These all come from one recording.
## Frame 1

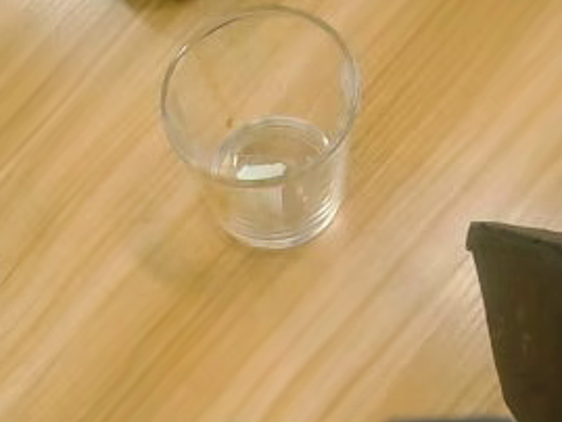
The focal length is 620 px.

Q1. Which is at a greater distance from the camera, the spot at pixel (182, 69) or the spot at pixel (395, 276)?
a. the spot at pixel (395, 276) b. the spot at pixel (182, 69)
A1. a. the spot at pixel (395, 276)

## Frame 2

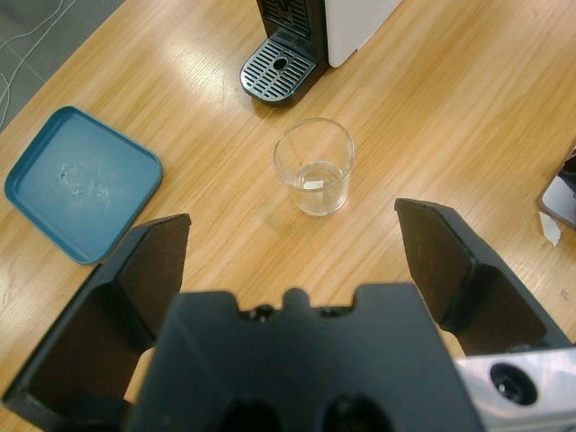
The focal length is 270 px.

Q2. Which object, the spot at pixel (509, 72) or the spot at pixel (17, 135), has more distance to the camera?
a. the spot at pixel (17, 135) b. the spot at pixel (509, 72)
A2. a. the spot at pixel (17, 135)

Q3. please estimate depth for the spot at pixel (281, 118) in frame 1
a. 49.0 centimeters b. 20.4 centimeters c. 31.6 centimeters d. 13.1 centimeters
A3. c. 31.6 centimeters

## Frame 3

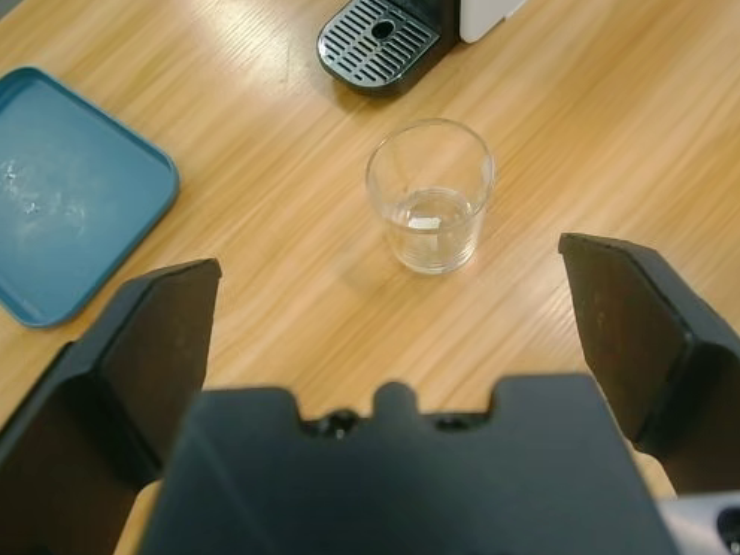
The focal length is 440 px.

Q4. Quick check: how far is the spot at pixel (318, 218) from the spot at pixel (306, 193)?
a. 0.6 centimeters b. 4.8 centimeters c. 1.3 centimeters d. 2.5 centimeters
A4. d. 2.5 centimeters

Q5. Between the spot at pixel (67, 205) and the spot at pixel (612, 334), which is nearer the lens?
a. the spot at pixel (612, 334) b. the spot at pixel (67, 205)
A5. a. the spot at pixel (612, 334)

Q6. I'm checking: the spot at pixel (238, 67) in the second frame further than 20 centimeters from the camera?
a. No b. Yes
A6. b. Yes

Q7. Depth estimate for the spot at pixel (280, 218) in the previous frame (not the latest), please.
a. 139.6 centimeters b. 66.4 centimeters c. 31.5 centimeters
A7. c. 31.5 centimeters

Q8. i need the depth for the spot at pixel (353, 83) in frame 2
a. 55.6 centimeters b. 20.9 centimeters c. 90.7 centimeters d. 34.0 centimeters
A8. d. 34.0 centimeters

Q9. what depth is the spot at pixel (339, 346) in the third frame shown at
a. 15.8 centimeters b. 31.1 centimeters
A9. b. 31.1 centimeters

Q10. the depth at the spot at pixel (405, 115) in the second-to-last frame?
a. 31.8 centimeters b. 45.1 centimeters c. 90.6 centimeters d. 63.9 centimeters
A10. a. 31.8 centimeters

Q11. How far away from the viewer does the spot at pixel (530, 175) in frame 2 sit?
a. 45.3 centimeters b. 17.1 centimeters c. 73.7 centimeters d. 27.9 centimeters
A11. d. 27.9 centimeters

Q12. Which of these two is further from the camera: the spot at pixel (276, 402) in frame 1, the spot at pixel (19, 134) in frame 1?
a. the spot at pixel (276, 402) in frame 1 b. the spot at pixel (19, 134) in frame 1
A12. b. the spot at pixel (19, 134) in frame 1

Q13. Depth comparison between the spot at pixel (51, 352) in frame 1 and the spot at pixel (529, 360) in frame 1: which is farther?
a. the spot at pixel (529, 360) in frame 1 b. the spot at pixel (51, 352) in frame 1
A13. b. the spot at pixel (51, 352) in frame 1

